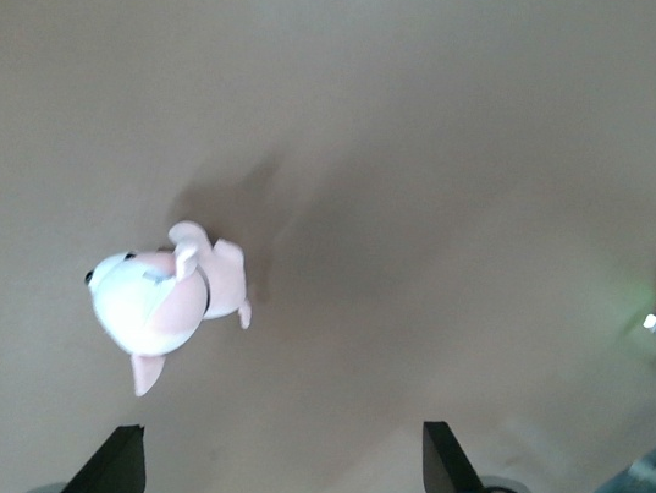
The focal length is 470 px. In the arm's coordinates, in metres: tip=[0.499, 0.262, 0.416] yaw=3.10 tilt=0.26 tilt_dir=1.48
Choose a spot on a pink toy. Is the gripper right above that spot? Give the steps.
Pink toy: pixel (153, 297)
Going straight down, the gripper lands at: (305, 175)
Gap right in the picture: about -0.138 m
Gap up in the picture: about -0.077 m
Picture right, in the arm's axes = (cos(yaw), sin(yaw)) = (cos(3.10), sin(3.10)) = (-0.999, 0.042)
Picture up, in the arm's axes = (-sin(yaw), cos(yaw)) = (-0.042, -0.999)
Move = gap right * picture right + gap up * picture up = -0.138 * (-0.999, 0.042) + (-0.077) * (-0.042, -0.999) = (0.141, 0.071) m
Target = tip + move = (0.499, 0.262) + (0.141, 0.071) = (0.640, 0.333) m
Distance to move = sqrt(0.141^2 + 0.071^2) = 0.158 m
Lined up (within 0.02 m)? 0.158 >= 0.02, so no
